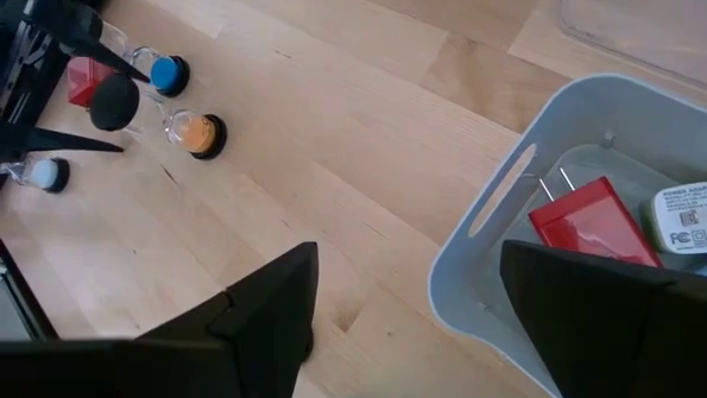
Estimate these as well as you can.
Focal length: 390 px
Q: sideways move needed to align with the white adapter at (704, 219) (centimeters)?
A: 14.0 centimeters to the right
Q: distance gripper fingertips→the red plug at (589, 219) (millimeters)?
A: 141 millimeters
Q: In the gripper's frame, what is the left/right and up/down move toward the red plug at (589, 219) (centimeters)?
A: 10.3 centimeters to the right; 2.9 centimeters down
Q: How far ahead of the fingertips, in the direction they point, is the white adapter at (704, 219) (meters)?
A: 0.066 meters
